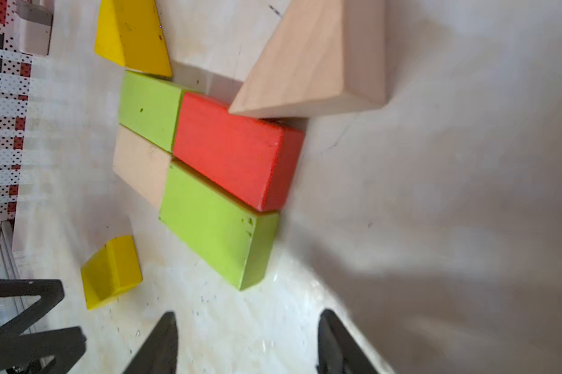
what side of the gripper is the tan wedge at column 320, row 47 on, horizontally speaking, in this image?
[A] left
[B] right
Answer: [B] right
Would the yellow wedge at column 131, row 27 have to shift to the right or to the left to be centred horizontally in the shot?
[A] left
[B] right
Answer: [B] right
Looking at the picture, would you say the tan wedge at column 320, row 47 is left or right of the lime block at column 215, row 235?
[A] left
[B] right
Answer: [B] right
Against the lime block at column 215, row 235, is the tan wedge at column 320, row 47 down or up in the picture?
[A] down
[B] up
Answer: [B] up
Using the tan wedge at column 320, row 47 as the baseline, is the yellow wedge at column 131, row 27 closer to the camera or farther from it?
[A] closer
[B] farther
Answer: [B] farther
